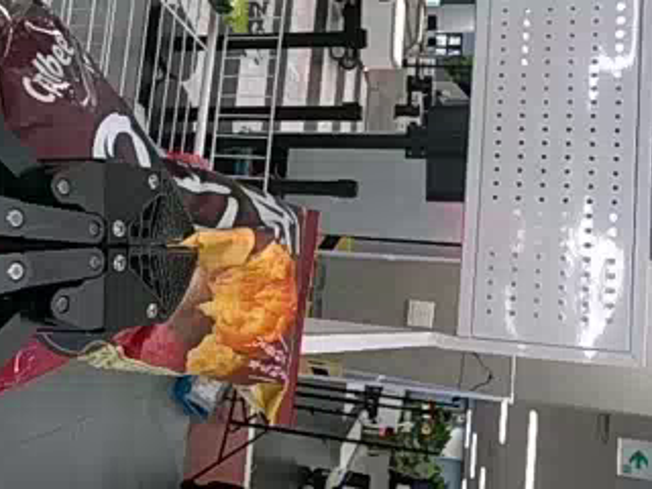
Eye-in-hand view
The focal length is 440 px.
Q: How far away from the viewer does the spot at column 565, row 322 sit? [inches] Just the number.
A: 18.8
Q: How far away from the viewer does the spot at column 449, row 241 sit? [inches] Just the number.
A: 84.5
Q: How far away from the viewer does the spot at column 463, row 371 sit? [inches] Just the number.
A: 79.0
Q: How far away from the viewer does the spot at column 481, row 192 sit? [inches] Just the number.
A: 20.3
